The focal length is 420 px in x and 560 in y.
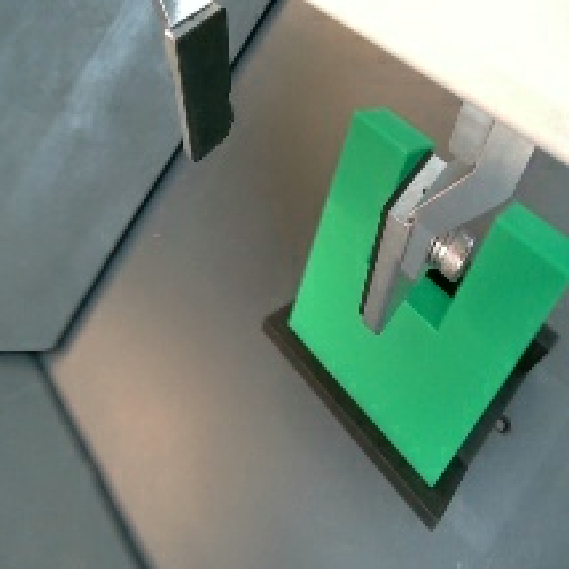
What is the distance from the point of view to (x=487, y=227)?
9.98 inches

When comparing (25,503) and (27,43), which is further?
(27,43)

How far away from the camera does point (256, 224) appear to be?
0.304m

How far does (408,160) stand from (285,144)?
0.473 ft

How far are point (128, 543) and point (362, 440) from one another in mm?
180

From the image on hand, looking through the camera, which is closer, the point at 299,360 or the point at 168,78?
the point at 299,360

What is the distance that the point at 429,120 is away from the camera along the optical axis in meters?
0.280

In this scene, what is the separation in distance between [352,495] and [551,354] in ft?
0.406

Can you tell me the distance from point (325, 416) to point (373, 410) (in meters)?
0.046

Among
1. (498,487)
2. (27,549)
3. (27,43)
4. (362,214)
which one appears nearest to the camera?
(362,214)

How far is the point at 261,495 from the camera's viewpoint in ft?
0.852

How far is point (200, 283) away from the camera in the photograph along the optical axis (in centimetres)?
30.8

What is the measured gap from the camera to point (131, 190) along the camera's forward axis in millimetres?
329

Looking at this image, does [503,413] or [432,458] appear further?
[503,413]

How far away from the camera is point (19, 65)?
0.296 meters

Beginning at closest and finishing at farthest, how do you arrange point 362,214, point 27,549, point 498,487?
point 362,214 < point 498,487 < point 27,549

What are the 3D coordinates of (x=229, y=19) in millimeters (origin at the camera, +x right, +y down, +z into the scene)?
(-44, -158, 330)

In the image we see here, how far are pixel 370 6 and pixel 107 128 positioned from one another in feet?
0.956

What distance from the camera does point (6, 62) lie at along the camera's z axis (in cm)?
29.3

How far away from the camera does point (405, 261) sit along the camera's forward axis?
11.6 centimetres

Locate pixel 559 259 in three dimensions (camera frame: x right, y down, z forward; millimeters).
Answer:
(99, -7, 154)

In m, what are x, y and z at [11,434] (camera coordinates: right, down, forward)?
(-0.203, 0.084, 0.295)

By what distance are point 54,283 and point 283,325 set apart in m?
0.200
